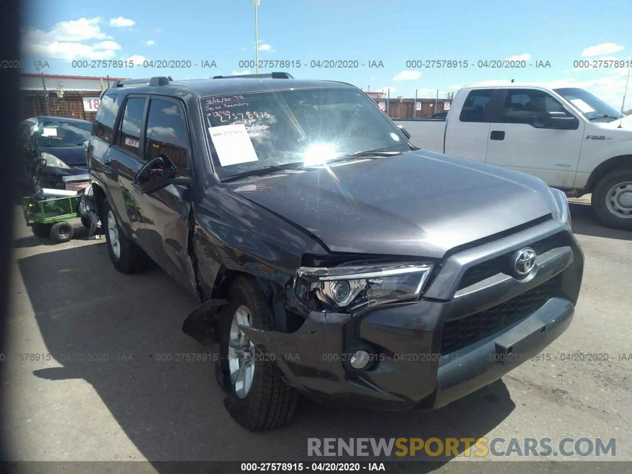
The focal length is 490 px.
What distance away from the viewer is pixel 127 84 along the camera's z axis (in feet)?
18.1

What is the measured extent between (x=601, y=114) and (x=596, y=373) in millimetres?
5462

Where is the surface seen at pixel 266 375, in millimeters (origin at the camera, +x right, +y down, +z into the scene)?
(-269, 750, 2625)

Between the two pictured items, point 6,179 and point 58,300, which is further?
point 6,179

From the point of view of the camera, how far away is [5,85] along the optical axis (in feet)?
21.2

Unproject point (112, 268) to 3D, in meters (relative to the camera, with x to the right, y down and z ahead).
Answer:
(-2.50, 0.39, 5.97)

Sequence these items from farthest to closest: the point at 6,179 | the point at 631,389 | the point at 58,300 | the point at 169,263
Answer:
the point at 6,179
the point at 58,300
the point at 169,263
the point at 631,389

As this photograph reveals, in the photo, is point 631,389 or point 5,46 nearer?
point 631,389

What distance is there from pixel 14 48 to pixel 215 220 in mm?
4595

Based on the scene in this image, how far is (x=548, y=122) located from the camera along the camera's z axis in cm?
723

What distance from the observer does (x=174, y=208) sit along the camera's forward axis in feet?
11.4

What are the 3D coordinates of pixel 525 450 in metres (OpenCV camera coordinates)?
(1.15, 1.17, 2.66)

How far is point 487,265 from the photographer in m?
2.37

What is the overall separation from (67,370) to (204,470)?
168 cm

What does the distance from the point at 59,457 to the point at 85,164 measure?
7.59 meters

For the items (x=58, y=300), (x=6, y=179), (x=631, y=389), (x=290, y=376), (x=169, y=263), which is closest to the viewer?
(x=290, y=376)

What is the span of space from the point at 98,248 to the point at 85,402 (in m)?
4.05

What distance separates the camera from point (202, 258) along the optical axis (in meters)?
3.15

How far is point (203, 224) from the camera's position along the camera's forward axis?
10.1 ft

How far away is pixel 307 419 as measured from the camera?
9.77ft

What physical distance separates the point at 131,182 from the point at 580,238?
567 centimetres

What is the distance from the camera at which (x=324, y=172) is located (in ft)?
10.6

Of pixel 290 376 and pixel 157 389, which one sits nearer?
pixel 290 376
